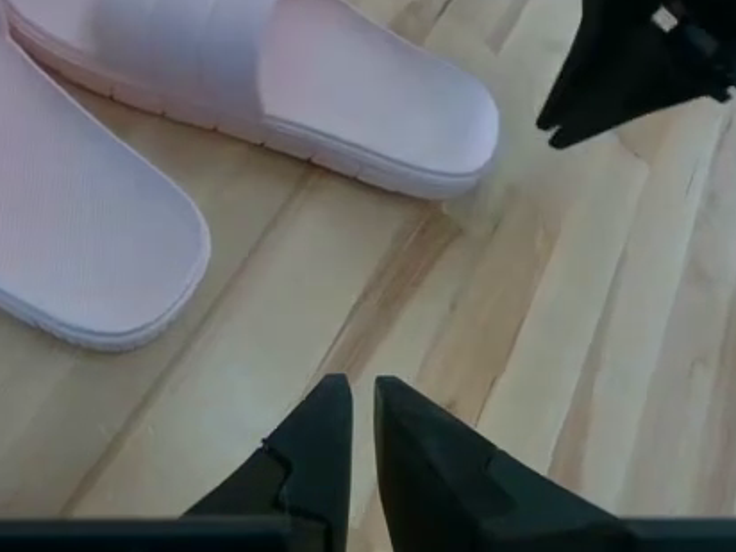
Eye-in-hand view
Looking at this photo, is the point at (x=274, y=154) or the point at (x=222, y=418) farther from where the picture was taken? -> The point at (x=274, y=154)
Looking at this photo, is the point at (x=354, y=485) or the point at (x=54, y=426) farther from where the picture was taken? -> The point at (x=354, y=485)
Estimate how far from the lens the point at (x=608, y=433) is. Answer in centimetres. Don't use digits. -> Thirty-one centimetres
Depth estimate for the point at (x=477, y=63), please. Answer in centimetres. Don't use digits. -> Thirty-five centimetres
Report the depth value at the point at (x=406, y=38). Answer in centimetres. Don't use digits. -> Thirty-four centimetres
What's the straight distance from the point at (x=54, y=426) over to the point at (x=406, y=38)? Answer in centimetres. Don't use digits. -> Twenty-seven centimetres
